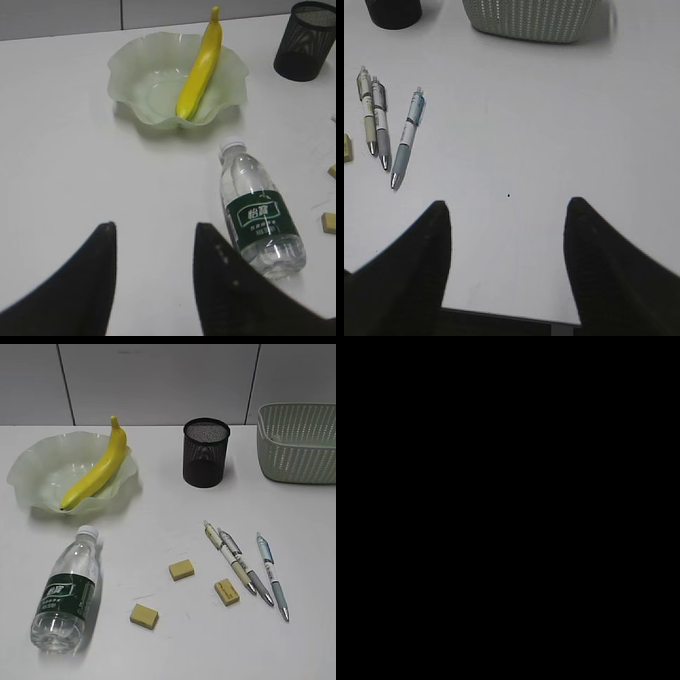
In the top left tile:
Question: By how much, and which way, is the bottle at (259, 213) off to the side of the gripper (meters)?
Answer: The left-right offset of the bottle at (259, 213) with respect to the end effector is 0.114 m to the right.

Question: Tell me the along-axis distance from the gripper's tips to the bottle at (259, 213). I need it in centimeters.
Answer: Along the gripper's pointing direction, the bottle at (259, 213) lies ahead of the fingertips by 21.8 cm.

